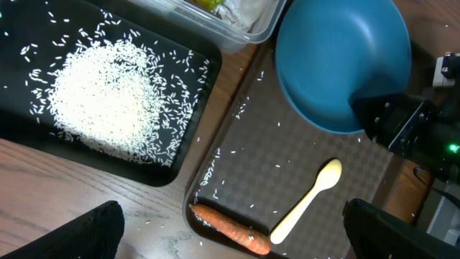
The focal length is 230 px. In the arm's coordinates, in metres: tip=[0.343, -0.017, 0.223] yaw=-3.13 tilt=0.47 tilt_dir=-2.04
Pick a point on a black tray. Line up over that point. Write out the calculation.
Black tray: at (27, 26)
Where the gripper would land: (191, 147)
Offset right in the image ≈ -0.191 m
Offset up in the image ≈ 0.145 m
Image right, in the arm's axes = (cos(yaw), sin(yaw)) = (cos(-3.13), sin(-3.13)) = (-1.000, -0.012)
Image up, in the arm's axes = (-sin(yaw), cos(yaw)) = (0.012, -1.000)
Move = offset right × image right + offset up × image up = -0.191 × (-1.000, -0.012) + 0.145 × (0.012, -1.000) = (0.193, -0.143) m
Goal = tip + move = (0.343, -0.017) + (0.193, -0.143) = (0.536, -0.160) m
Length of the move = √(0.193² + (-0.143)²) = 0.240 m
Lined up before moving (within 0.02 m)? 0.240 ≥ 0.02, so no
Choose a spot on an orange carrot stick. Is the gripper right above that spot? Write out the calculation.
Orange carrot stick: at (243, 234)
Where the gripper would land: (191, 147)
Offset right in the image ≈ 0.070 m
Offset up in the image ≈ -0.122 m
Image right, in the arm's axes = (cos(yaw), sin(yaw)) = (cos(-3.13), sin(-3.13)) = (-1.000, -0.012)
Image up, in the arm's axes = (-sin(yaw), cos(yaw)) = (0.012, -1.000)
Move = offset right × image right + offset up × image up = 0.070 × (-1.000, -0.012) + (-0.122) × (0.012, -1.000) = (-0.071, 0.121) m
Goal = tip + move = (0.343, -0.017) + (-0.071, 0.121) = (0.272, 0.104) m
Length of the move = √((-0.071)² + 0.121²) = 0.140 m
Lined up (within 0.02 m)? 0.140 ≥ 0.02, so no
